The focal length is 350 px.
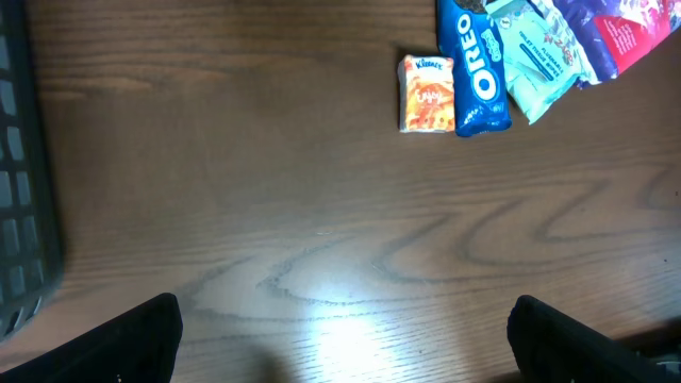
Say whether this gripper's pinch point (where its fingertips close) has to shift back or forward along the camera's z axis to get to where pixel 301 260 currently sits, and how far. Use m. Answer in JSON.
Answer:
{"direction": "forward", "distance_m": 0.263}

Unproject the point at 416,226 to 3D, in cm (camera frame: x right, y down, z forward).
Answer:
(8.0, 3.6, 37.3)

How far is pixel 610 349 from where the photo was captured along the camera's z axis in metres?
0.064

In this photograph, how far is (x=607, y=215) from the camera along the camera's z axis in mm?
404

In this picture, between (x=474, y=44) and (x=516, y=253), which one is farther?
(x=516, y=253)

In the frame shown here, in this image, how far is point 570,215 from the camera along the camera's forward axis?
0.398m

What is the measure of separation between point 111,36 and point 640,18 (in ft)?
1.665

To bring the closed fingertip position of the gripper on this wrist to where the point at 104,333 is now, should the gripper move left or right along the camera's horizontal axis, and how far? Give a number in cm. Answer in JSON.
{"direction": "left", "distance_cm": 4.8}

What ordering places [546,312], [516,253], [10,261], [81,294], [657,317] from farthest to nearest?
1. [657,317]
2. [516,253]
3. [81,294]
4. [10,261]
5. [546,312]

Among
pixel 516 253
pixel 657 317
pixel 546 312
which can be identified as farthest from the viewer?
pixel 657 317

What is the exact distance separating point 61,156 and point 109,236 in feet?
0.285

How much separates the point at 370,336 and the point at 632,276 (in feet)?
1.070

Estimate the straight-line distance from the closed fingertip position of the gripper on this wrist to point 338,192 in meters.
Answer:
0.267

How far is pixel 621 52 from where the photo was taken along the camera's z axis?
0.333 m

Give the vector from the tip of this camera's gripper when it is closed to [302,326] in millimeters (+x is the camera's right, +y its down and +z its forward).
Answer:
(-41, 106, 267)

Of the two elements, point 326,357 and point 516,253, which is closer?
point 326,357

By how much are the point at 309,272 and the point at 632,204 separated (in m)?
0.390

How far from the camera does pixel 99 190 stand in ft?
1.083

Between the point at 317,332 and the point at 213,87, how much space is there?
0.891 ft

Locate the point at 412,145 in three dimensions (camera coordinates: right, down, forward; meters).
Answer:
(0.074, -0.051, 0.369)

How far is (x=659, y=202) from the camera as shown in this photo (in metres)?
0.413

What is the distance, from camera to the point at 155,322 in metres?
0.085

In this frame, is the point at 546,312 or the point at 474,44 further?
the point at 474,44

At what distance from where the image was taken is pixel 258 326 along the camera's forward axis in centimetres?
35.6

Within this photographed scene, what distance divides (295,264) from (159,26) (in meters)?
0.269

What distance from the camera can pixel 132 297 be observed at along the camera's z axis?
0.338 m

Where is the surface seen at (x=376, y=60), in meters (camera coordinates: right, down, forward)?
(0.035, -0.138, 0.359)
